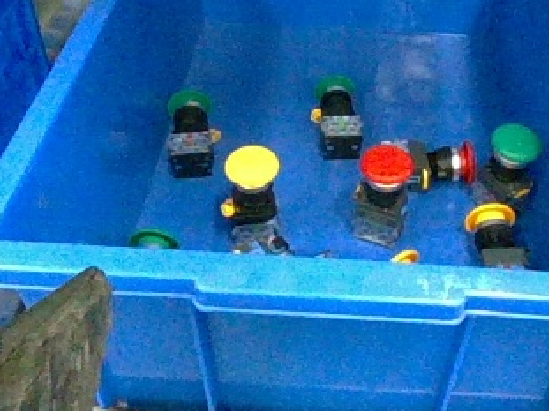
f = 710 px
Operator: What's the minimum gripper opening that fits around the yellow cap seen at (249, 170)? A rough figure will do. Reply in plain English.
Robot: In reality, the yellow cap seen at (249, 170) is 4 centimeters wide.
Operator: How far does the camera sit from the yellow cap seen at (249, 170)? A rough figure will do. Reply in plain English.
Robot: Looking through the camera, the yellow cap seen at (249, 170) is about 52 centimeters away.
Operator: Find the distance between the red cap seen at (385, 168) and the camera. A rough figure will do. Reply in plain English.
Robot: The red cap seen at (385, 168) is at a depth of 52 centimeters.
